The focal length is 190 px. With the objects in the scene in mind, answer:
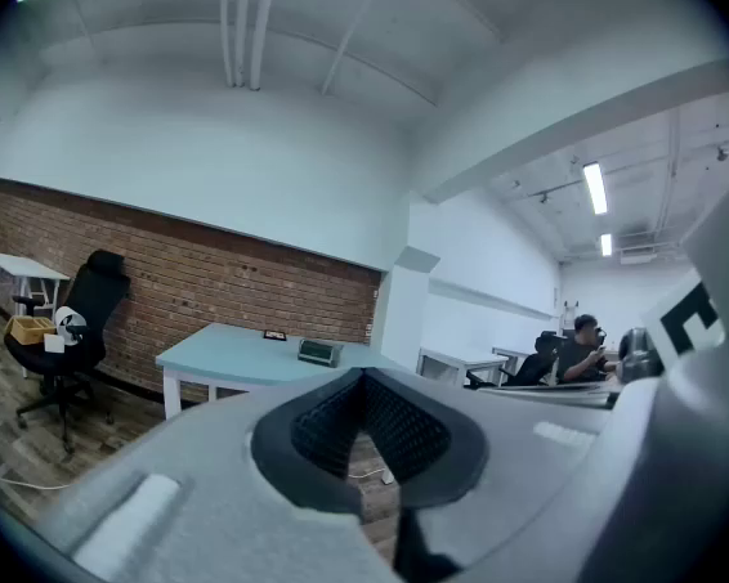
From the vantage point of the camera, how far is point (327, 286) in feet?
5.16

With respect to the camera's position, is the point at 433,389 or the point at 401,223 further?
the point at 401,223

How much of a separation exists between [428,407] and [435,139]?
2.16 meters

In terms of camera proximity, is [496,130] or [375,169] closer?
[496,130]

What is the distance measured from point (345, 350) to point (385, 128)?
2229 mm

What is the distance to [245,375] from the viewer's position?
2.056ft

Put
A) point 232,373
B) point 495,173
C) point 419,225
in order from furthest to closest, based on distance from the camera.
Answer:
point 419,225
point 495,173
point 232,373

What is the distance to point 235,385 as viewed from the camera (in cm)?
59.4

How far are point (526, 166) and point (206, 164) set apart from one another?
11.424 feet

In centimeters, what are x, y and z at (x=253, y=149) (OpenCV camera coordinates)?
(-85.9, -106.9, 114.6)

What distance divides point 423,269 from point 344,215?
85.5cm

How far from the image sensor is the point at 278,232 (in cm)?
127.1

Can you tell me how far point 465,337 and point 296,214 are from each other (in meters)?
2.40

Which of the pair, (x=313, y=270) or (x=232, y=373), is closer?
(x=232, y=373)

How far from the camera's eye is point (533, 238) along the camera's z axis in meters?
3.34

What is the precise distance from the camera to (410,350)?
1692mm

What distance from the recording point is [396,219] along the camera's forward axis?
1.69 m

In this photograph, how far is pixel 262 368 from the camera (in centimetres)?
72.6

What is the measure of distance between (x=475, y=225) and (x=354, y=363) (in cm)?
239.7

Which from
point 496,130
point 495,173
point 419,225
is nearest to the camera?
point 496,130

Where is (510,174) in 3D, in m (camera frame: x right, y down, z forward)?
(2.060, -1.610, 2.057)

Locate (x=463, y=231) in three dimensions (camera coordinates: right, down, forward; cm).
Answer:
(124.2, -75.0, 221.6)

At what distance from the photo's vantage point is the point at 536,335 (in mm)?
3588
